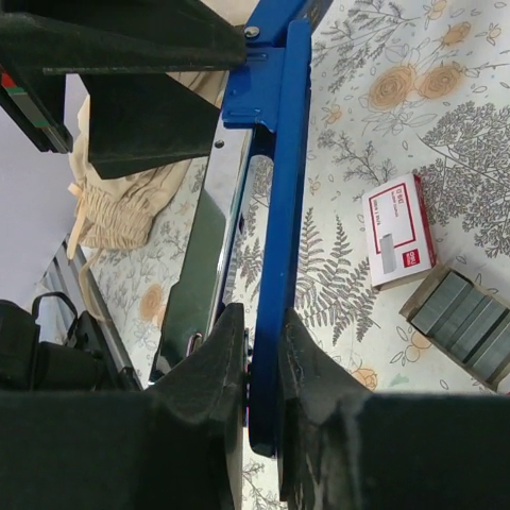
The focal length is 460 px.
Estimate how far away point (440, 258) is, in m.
0.272
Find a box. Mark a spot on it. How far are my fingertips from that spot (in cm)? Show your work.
Where the fingertips would meet: at (262, 317), depth ~ 14.9 cm
Box: at (396, 222), depth ~ 28.7 cm
Ahead = object depth - fingertip depth = 28.7 - 14.9 = 13.8 cm
Right of the fingertips ~ 8.3 cm
Down from the fingertips ~ -4.2 cm
Straight-line distance = sqrt(ahead**2 + right**2 + down**2) = sqrt(13.8**2 + 8.3**2 + (-4.2)**2) = 16.6 cm
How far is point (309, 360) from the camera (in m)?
0.096
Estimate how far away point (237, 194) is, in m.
0.153
